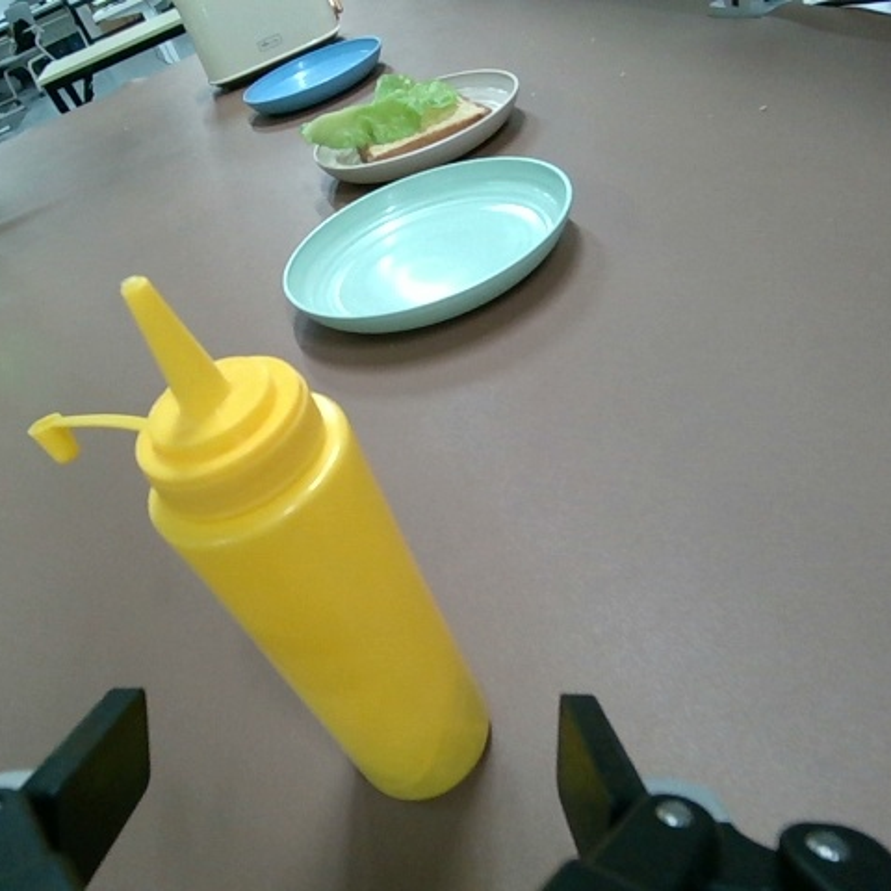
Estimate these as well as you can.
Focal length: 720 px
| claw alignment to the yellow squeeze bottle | left 16 millimeters, up 53 millimeters |
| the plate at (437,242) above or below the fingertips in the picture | above |
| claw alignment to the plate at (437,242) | right 35 millimeters, up 163 millimeters |
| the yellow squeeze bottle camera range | 138 millimeters |
